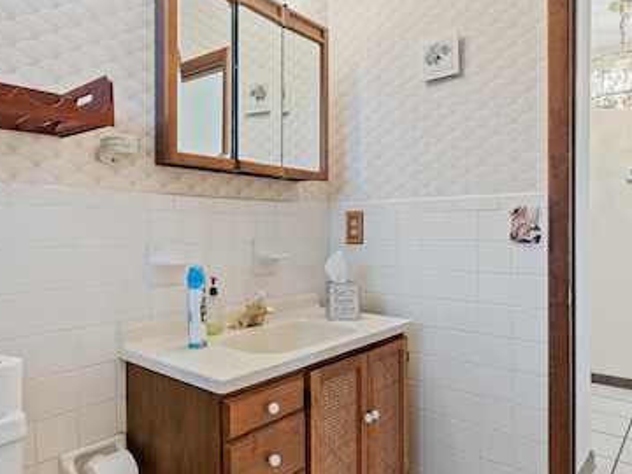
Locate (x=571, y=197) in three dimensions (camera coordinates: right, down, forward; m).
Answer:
(0.87, -0.14, 1.60)

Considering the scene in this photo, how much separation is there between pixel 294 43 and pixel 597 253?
2861 millimetres

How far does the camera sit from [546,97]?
1.61 metres

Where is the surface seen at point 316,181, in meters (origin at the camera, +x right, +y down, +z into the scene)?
(0.00, -0.25, 2.12)

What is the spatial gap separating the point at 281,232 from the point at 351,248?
1.20ft

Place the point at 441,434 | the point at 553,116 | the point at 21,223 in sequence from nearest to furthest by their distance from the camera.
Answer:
the point at 21,223, the point at 553,116, the point at 441,434

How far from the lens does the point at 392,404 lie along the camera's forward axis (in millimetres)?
1770

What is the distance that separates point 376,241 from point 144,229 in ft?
3.30

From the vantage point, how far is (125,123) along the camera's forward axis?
1.47m

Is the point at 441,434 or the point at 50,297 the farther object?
the point at 441,434

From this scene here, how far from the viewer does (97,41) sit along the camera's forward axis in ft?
4.55

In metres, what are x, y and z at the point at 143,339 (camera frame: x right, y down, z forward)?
(-0.55, 0.32, 1.50)

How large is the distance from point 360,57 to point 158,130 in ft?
3.47

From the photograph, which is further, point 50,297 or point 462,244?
point 462,244

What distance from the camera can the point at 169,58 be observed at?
1492mm

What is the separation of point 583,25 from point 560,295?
1291 mm

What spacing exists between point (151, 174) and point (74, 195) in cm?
27

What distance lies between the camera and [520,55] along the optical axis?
1.67 metres

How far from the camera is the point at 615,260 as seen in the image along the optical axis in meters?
3.46

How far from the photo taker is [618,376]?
345 cm

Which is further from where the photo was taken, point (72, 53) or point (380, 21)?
point (380, 21)

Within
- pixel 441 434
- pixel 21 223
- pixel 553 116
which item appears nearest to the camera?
pixel 21 223

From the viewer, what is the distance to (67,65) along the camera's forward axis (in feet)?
4.34
